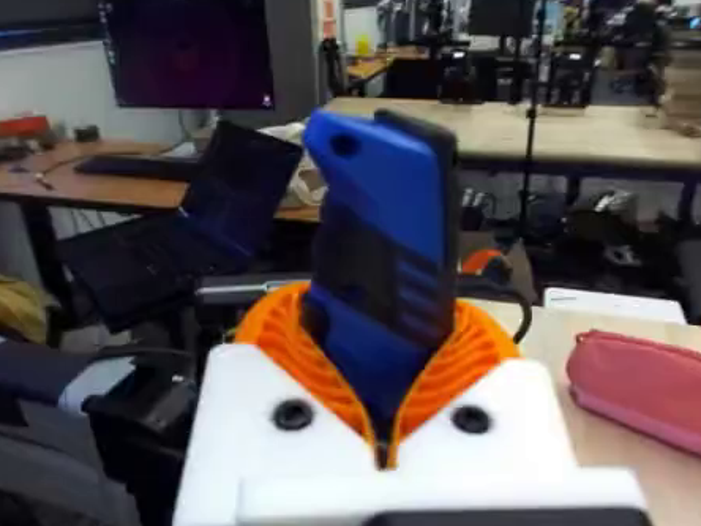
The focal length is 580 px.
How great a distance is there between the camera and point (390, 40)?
4484mm

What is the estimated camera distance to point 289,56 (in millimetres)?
2835

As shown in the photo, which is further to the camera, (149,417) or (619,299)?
(619,299)

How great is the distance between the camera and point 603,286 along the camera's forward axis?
7.775 ft

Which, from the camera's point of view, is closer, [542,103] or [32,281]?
[32,281]

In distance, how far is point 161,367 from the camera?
0.40m

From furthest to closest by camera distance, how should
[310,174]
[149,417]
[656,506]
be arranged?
[310,174]
[656,506]
[149,417]

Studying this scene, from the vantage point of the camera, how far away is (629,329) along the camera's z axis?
0.80 metres

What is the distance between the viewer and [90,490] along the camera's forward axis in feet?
1.30

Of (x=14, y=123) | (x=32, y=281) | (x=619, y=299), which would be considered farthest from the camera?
(x=32, y=281)

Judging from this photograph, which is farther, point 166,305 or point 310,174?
point 310,174

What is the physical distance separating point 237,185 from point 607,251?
2.01m

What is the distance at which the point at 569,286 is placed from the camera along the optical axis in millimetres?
2381

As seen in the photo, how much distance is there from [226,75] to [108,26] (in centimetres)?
42.9

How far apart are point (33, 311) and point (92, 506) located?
1.23 meters

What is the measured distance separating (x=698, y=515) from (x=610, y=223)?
227.3 cm

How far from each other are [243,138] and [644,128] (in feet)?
5.93

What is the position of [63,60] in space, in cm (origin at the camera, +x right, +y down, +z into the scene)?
(-108.1, -76.5, 220.3)

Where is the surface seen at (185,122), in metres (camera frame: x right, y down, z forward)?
(-0.567, -0.485, 2.003)

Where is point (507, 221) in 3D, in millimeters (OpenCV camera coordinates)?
(780, -205, 2844)

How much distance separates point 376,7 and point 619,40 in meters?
2.14

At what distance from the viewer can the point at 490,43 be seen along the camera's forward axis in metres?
4.41

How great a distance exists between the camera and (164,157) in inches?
71.44
